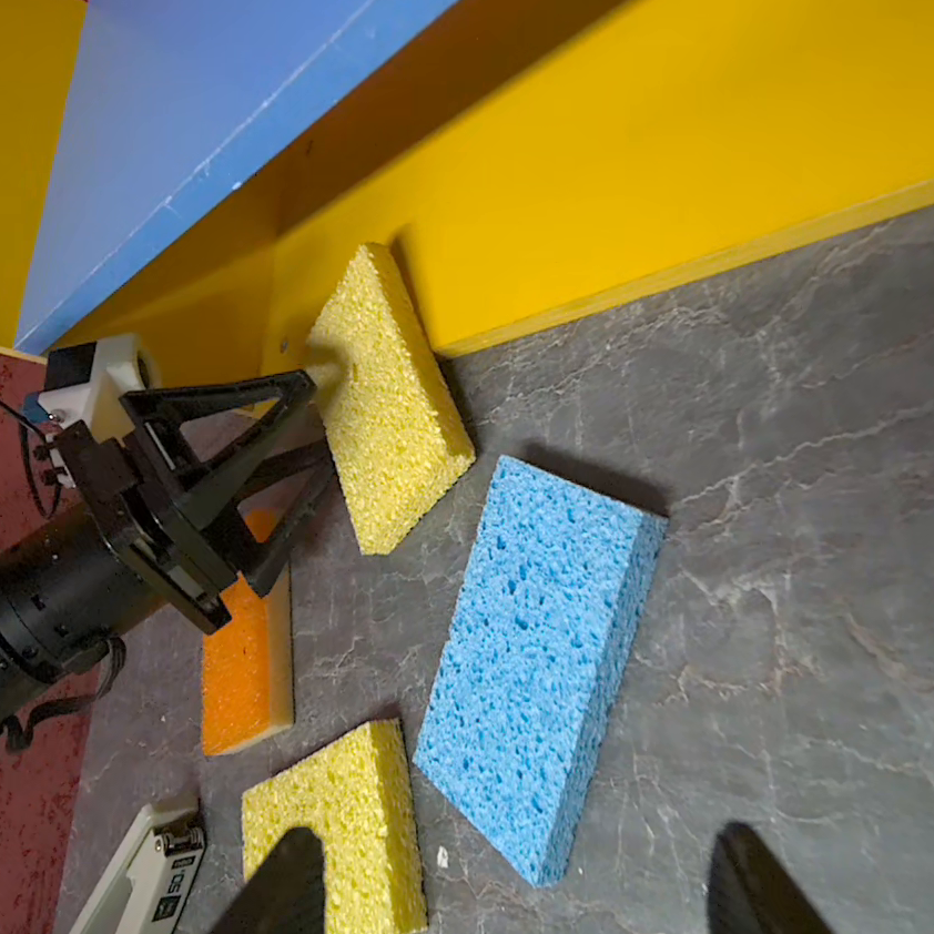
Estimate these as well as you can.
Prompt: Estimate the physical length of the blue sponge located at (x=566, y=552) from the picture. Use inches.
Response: 5

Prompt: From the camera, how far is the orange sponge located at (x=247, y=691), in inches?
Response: 16

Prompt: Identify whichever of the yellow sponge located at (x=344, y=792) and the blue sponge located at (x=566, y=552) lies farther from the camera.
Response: yellow sponge

